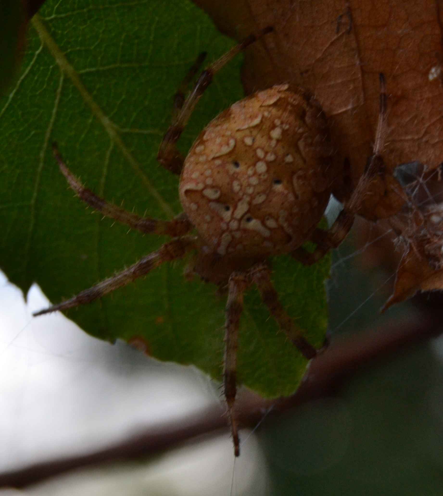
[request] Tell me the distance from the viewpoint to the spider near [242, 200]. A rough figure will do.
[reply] 6 cm
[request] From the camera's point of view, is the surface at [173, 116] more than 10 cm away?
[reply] No
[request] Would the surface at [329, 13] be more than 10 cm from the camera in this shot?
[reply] No
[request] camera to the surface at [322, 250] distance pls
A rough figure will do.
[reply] 6 cm
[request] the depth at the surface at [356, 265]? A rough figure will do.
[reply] 8 cm
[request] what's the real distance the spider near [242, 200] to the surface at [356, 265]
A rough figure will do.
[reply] 2 cm
